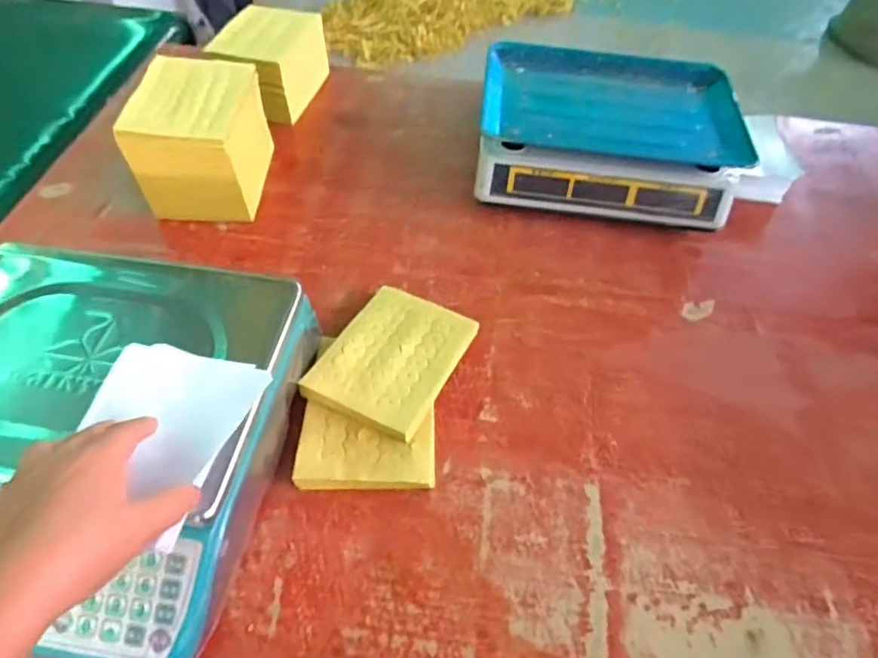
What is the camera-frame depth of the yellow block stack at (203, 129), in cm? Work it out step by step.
Edge pixels: (195, 58), (195, 221)
Actual span parallel to the image plane ≈ 20.5 cm
Span in pixels = 221 − 58 = 163 px
Focal length ≈ 580 px
Depth = focal length × actual span / span in pixels = 580 × 20.5 / 163 = 72.9 cm
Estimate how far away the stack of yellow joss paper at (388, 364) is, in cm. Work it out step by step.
Edge pixels: (425, 299), (352, 418)
Actual span parallel to the image plane ≈ 14.3 cm
Span in pixels = √((425 − 352)² + (418 − 299)²) = 140 px
Depth = focal length × actual span / span in pixels = 580 × 14.3 / 140 = 59.2 cm
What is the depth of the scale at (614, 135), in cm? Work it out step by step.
Edge pixels: (478, 123), (757, 153)
Actual span parallel to the image plane ≈ 38.4 cm
Span in pixels = √((757 − 478)² + (153 − 123)²) = 281 px
Depth = focal length × actual span / span in pixels = 580 × 38.4 / 281 = 79.3 cm
